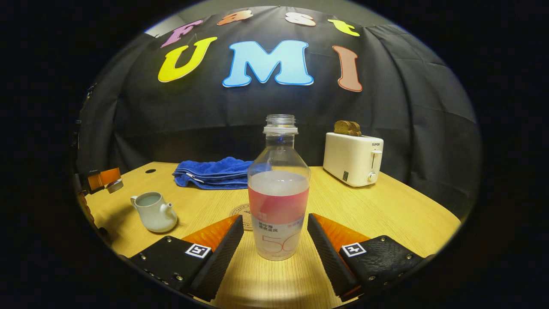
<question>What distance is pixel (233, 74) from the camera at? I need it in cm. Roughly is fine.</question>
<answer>45 cm</answer>
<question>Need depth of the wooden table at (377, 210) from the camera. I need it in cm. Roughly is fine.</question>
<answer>22 cm</answer>
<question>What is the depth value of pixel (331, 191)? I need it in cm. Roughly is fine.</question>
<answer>34 cm</answer>
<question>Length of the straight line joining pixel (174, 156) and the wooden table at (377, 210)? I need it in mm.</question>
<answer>809 mm</answer>
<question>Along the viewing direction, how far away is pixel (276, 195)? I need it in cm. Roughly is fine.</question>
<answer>10 cm</answer>
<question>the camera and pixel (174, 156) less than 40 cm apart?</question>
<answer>No</answer>
